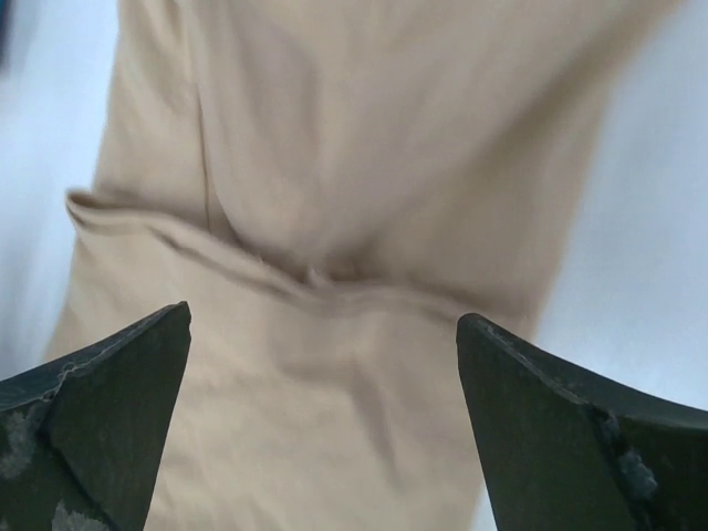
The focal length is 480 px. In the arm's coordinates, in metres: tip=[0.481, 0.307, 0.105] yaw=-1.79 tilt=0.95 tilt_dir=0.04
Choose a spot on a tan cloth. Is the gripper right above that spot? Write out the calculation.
Tan cloth: at (349, 143)
Going straight down, the gripper lands at: (379, 307)
Offset right in the image: about -0.014 m
Offset up in the image: about 0.078 m
Image right, in the arm's axes = (cos(yaw), sin(yaw)) = (cos(-1.79), sin(-1.79)) = (-0.217, -0.976)
Image up, in the arm's axes = (-sin(yaw), cos(yaw)) = (0.976, -0.217)
Move = offset right * image right + offset up * image up = -0.014 * (-0.217, -0.976) + 0.078 * (0.976, -0.217) = (0.079, -0.003) m
New position = tip + move = (0.481, 0.307) + (0.079, -0.003) = (0.560, 0.304) m
Length of the move = sqrt(0.079^2 + (-0.003)^2) = 0.079 m
Lined up (within 0.02 m)? 0.079 >= 0.02, so no
